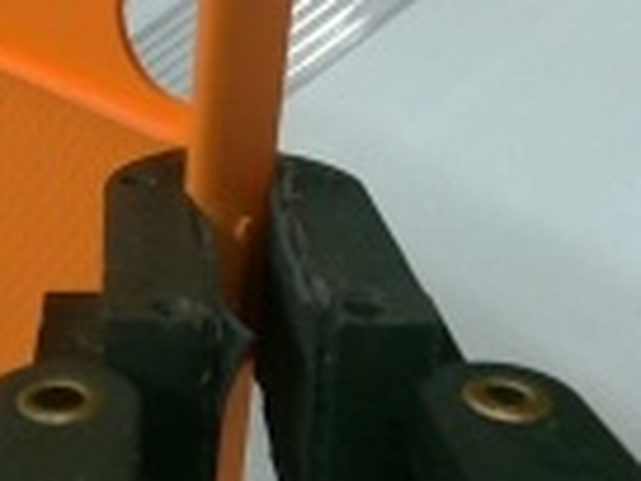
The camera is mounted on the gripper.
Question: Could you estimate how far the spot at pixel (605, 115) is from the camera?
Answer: 12.5 inches

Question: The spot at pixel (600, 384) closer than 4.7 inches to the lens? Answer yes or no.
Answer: no

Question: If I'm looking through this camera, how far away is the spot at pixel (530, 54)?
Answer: 13.6 inches

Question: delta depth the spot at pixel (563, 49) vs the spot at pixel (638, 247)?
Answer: 2.3 inches

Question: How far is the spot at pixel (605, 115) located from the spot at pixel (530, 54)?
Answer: 1.5 inches

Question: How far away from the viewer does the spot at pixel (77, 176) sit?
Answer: 4.1 inches

